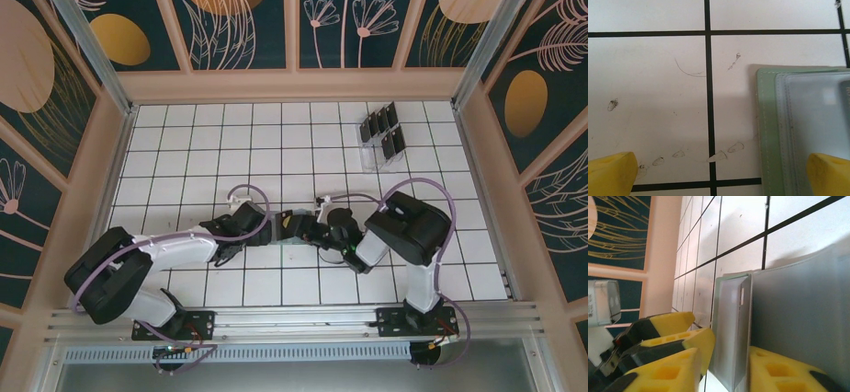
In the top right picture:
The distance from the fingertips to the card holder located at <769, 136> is 36 mm.
